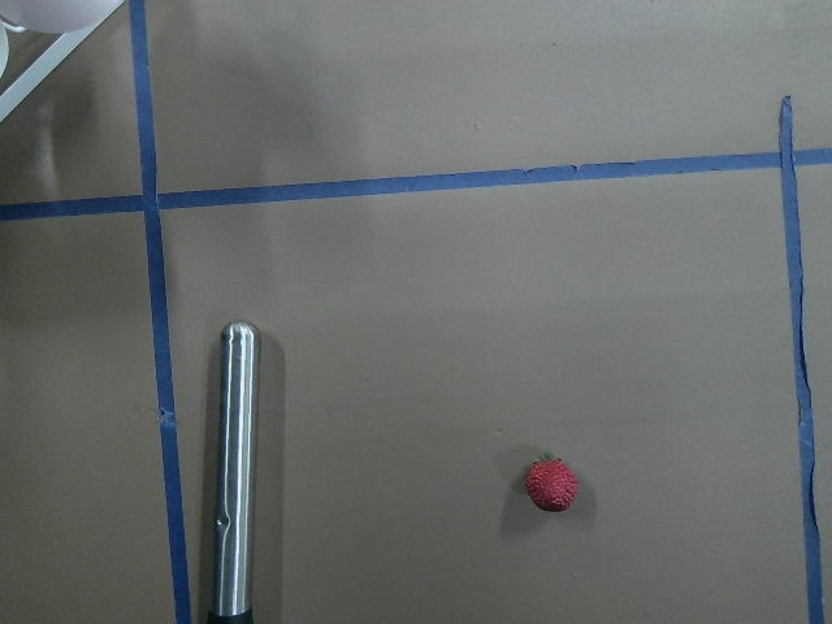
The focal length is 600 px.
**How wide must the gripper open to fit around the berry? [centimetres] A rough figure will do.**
3 centimeters

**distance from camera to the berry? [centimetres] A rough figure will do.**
35 centimeters

